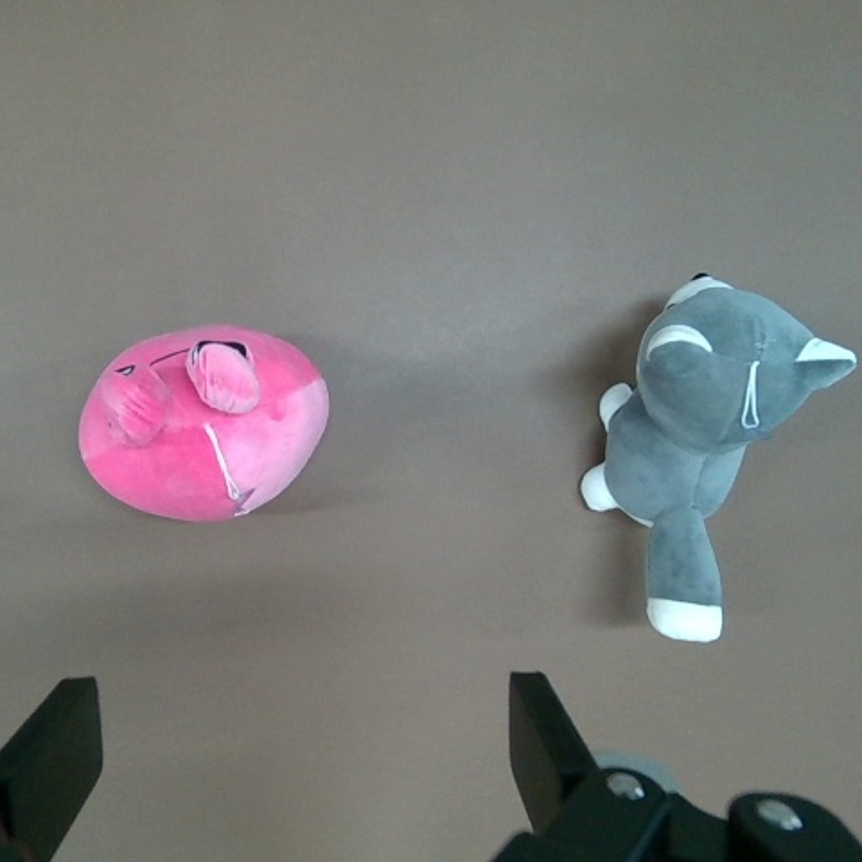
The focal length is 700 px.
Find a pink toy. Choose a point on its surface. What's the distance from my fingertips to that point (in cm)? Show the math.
Where the fingertips would meet: pixel (305, 686), depth ≈ 16.4 cm
Pink toy: pixel (205, 421), depth ≈ 45.7 cm
Forward = object depth − fingertip depth = 45.7 − 16.4 = 29.3 cm
Right of the fingertips ≈ -8.5 cm
Down from the fingertips ≈ -6.8 cm
Total distance = √(forward² + right² + down²) = √(29.3² + (-8.5)² + (-6.8)²) = 31.3 cm
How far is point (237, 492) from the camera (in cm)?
49.3
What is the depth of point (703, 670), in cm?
62.8
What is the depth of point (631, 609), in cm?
62.5
